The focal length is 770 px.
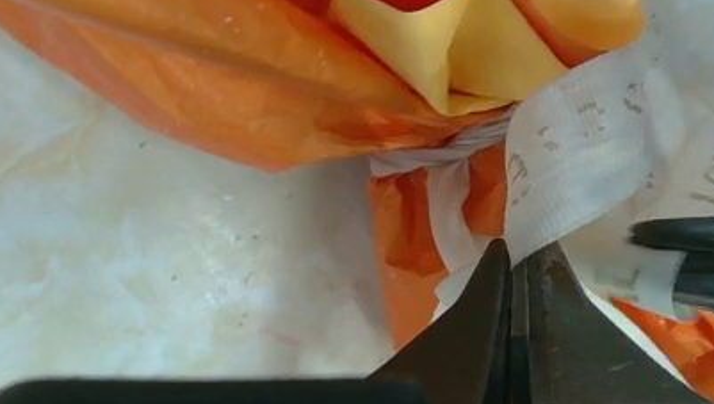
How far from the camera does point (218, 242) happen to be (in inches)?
8.62

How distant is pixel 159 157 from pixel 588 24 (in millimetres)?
120

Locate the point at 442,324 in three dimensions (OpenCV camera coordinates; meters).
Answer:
(0.011, 0.016, 0.101)

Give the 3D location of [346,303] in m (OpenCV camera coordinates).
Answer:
(-0.002, 0.030, 0.236)

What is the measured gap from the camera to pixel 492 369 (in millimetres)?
84

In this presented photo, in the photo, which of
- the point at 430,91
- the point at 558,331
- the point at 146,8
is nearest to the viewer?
the point at 558,331

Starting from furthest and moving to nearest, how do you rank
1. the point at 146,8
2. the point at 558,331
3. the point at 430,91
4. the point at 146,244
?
1. the point at 146,244
2. the point at 430,91
3. the point at 146,8
4. the point at 558,331

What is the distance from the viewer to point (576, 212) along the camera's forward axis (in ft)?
0.416

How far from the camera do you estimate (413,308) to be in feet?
0.619

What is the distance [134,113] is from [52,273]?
0.061 m

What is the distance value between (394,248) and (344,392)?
0.155 metres

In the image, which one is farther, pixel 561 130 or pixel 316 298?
pixel 316 298

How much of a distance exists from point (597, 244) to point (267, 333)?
0.113 metres

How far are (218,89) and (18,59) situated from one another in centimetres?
6.3

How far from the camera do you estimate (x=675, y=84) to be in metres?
0.248

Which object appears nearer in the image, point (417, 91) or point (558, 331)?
point (558, 331)

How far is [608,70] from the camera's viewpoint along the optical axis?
4.95 inches

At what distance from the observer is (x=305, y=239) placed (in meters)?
0.226

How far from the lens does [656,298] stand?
141 millimetres

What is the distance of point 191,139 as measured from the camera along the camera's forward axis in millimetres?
170

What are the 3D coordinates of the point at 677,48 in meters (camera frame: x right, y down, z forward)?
(0.108, -0.052, 0.243)
